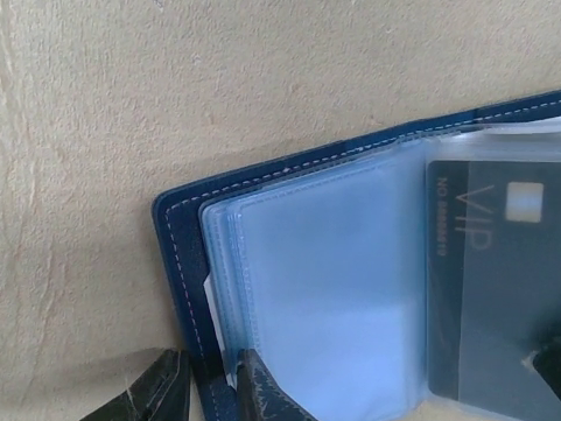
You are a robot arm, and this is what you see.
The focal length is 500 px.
Operator: How far is the black card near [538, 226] from my fingertips?
A) 0.099 m B) 0.061 m C) 0.163 m D) 0.267 m
Robot: A
